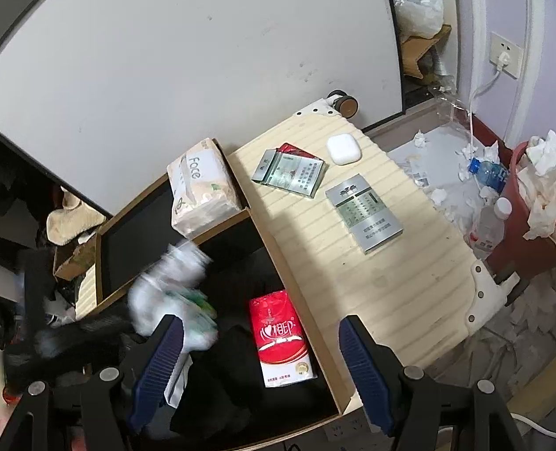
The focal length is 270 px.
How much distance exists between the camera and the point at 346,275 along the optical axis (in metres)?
0.284

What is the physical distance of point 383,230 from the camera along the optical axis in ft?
0.922

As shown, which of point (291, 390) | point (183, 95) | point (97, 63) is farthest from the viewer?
point (183, 95)

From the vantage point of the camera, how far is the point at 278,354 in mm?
232

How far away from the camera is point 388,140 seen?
61.5 cm

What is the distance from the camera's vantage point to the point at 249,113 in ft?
1.456

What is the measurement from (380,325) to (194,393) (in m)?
0.213

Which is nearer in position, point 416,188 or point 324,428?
point 416,188

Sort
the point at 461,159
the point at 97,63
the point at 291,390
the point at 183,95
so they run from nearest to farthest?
the point at 291,390 → the point at 97,63 → the point at 183,95 → the point at 461,159

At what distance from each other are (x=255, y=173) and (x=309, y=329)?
0.241 meters

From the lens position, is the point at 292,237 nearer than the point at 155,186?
Yes

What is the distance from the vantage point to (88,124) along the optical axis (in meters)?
0.329

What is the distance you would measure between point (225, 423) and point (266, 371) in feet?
0.235

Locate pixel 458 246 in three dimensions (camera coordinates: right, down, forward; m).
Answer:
(0.206, 0.019, 0.256)

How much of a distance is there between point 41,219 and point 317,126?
910 mm

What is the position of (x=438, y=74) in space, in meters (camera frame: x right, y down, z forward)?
(0.438, -0.419, 0.551)

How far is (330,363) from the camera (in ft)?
0.695

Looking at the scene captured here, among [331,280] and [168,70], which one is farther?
[168,70]

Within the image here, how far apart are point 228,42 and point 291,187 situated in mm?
243

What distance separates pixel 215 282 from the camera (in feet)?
1.080

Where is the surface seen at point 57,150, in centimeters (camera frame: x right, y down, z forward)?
(-36.3, -13.7, 32.7)

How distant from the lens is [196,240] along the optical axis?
276 mm

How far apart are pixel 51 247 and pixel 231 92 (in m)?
0.773
